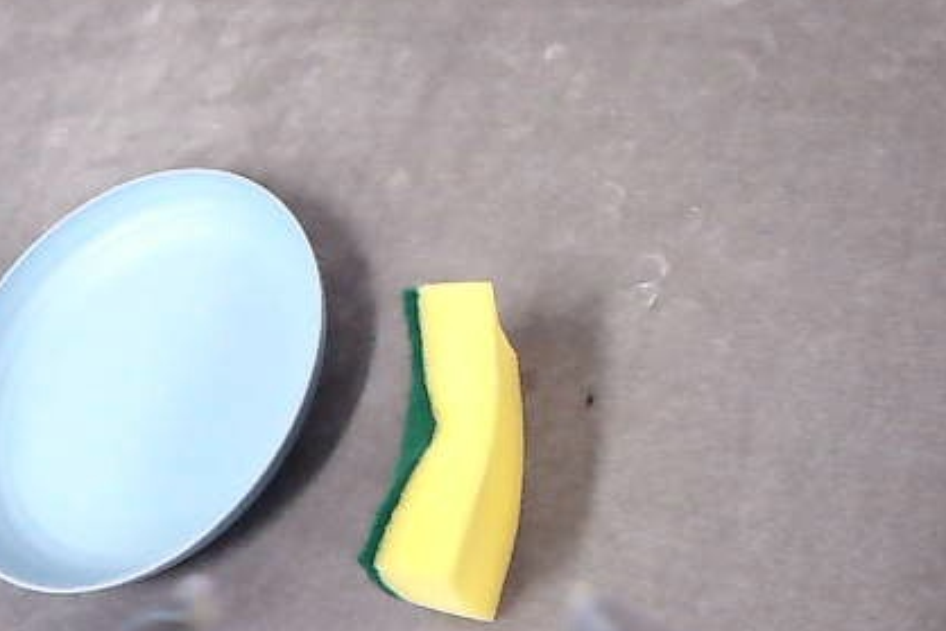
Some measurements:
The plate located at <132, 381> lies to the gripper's left.
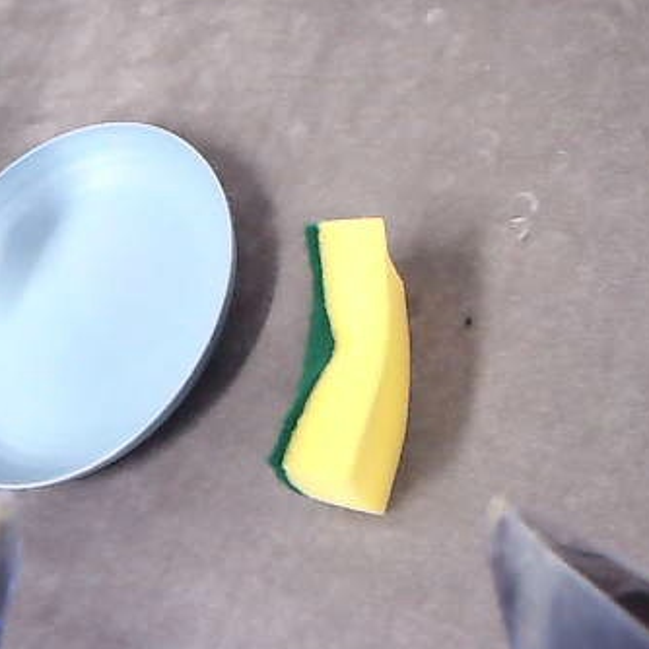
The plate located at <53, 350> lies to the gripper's left.
